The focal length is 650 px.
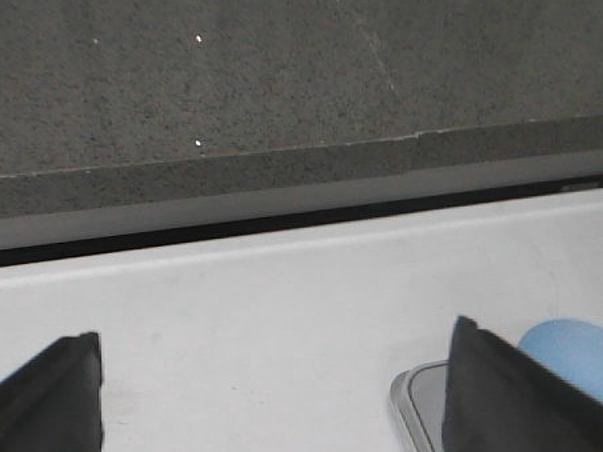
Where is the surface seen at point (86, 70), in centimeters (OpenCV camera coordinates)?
(-17.5, -12.7, 52.7)

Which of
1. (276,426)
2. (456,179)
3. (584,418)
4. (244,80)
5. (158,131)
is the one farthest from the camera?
(456,179)

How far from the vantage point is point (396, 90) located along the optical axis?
0.544 m

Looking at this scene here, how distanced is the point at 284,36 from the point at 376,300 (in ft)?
0.817

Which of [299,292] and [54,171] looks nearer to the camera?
[54,171]

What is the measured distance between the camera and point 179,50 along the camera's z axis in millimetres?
557

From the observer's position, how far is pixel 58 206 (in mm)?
469

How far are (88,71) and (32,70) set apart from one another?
0.145 ft

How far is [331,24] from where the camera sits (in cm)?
60.5

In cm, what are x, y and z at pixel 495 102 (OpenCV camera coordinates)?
(15.8, -10.1, 54.3)

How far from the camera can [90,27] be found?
569 mm

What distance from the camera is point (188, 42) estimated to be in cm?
56.7

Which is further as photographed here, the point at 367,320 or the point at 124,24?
the point at 124,24

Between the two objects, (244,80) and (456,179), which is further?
(456,179)

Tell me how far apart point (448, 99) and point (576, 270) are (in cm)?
17.7

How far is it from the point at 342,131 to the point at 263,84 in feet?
0.271

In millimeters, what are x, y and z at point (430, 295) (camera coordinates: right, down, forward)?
(102, 55, 524)

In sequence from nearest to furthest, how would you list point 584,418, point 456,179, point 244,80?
point 584,418 → point 244,80 → point 456,179

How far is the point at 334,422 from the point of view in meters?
0.444

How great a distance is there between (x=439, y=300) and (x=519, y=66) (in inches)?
8.77

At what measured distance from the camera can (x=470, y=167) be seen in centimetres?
56.6

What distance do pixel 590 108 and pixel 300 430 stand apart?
0.347 meters

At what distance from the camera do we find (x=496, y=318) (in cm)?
51.5
